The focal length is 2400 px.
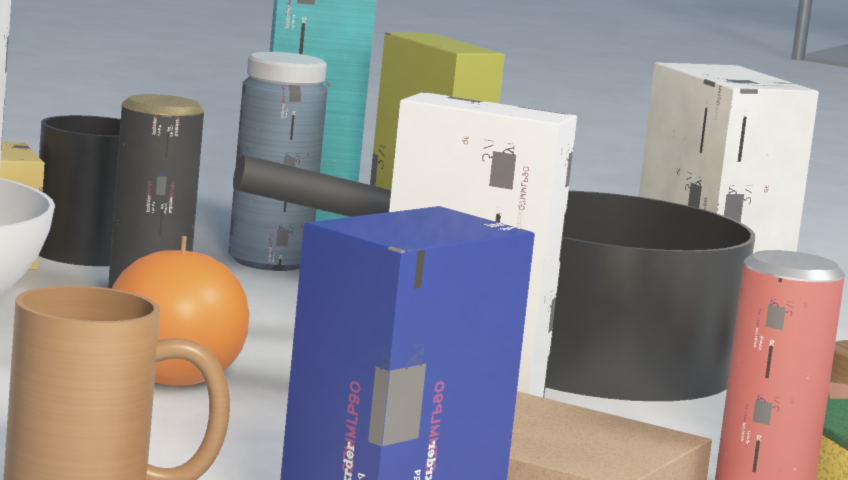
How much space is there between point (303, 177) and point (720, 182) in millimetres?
299

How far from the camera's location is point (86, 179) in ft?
5.380

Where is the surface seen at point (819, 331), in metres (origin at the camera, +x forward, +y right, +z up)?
(1.243, 0.205, -0.047)

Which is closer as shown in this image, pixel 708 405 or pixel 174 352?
pixel 174 352

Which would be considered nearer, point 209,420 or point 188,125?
point 209,420

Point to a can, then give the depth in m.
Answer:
(155,178), 1.531 m

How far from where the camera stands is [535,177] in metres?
1.326

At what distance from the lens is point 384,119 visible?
5.459 ft

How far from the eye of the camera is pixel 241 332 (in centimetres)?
137.7

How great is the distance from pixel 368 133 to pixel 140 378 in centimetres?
118.6

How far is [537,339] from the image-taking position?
1.349 metres

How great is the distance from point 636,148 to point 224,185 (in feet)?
1.762

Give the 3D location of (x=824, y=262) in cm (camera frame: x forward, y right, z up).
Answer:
(126.0, 21.1, -1.2)

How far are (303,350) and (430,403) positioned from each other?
6.4 cm

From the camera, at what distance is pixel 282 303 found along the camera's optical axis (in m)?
1.606

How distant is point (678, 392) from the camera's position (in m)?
1.467

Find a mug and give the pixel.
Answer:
(97,387)

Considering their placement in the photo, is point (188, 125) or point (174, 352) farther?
point (188, 125)

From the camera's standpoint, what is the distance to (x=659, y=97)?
1.643 meters
